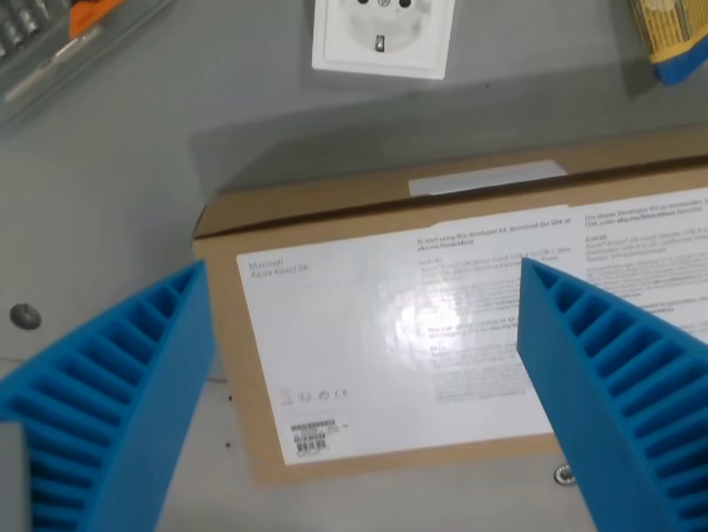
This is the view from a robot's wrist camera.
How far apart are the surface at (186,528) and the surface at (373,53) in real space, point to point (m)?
about 0.352 m
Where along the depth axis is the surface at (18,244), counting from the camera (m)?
about 0.444 m
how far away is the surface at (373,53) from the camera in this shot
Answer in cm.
about 35.0 cm
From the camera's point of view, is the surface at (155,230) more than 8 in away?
yes
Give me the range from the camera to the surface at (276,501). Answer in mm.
about 523 mm
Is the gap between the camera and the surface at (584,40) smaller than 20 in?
yes
